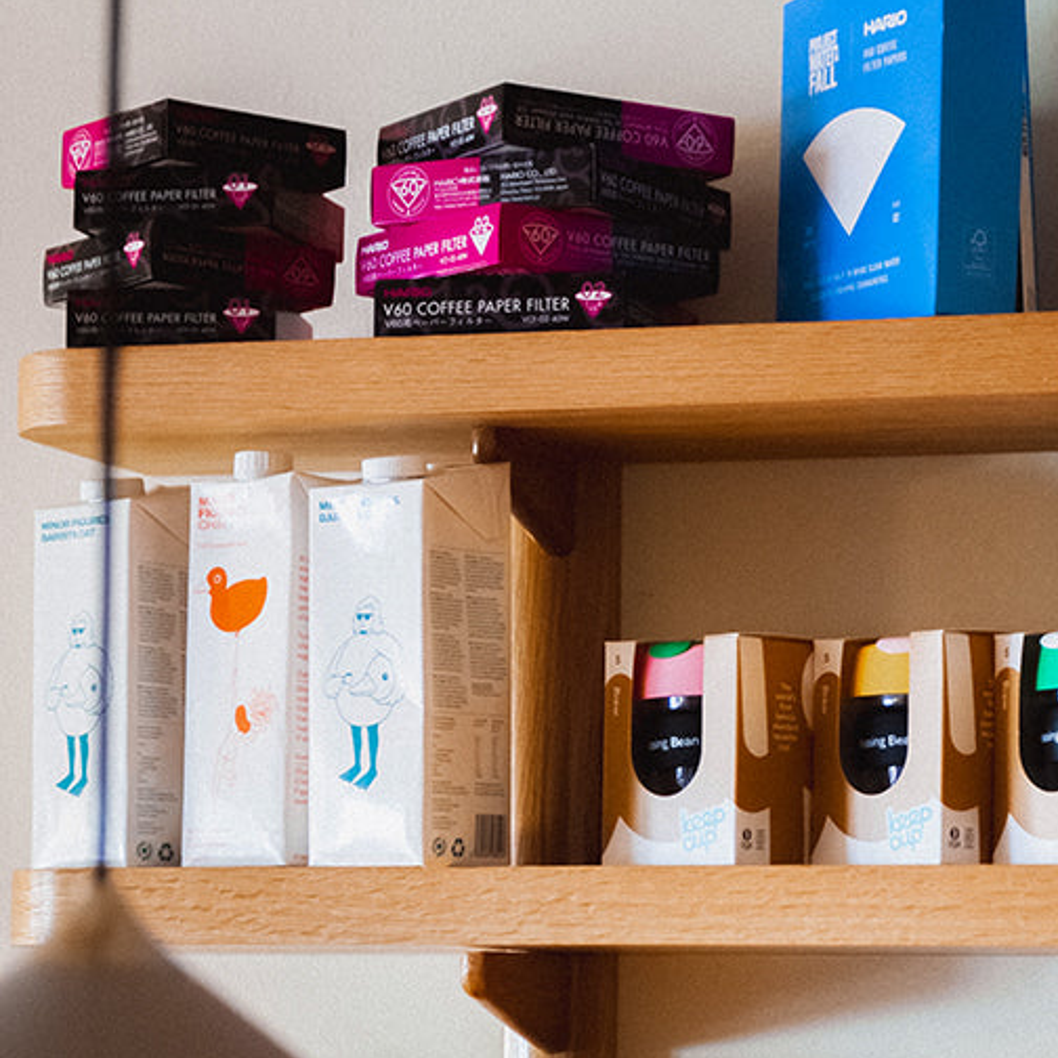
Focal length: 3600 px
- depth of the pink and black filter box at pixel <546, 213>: 180.5 cm.
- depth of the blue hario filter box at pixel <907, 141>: 177.0 cm.
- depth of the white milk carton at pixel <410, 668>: 177.7 cm.
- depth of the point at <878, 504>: 194.8 cm.
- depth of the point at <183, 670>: 183.4 cm.
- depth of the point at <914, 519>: 194.4 cm.
